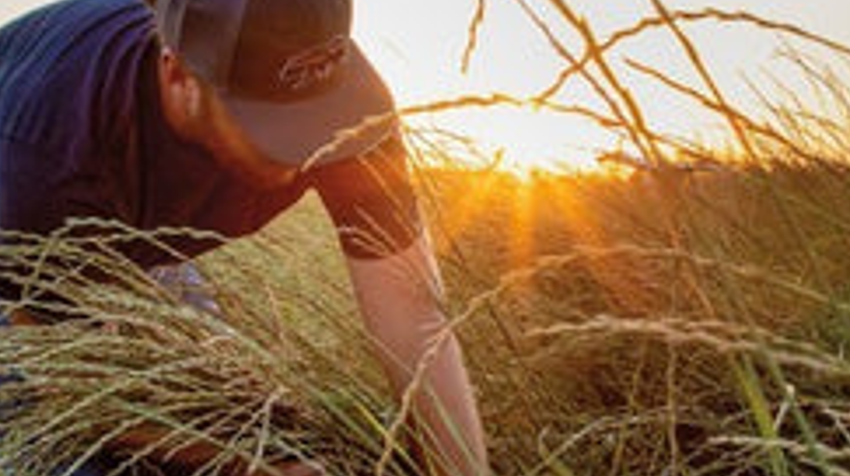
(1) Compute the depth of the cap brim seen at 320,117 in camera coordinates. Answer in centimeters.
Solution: Depth: 173 cm.
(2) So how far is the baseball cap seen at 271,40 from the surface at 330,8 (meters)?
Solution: Looks like 0.06 m.
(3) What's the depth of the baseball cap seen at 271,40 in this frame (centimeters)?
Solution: Depth: 170 cm.
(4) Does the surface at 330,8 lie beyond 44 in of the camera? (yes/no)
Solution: Yes
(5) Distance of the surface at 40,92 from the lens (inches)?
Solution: About 68 in.
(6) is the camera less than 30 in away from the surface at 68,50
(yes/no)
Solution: No
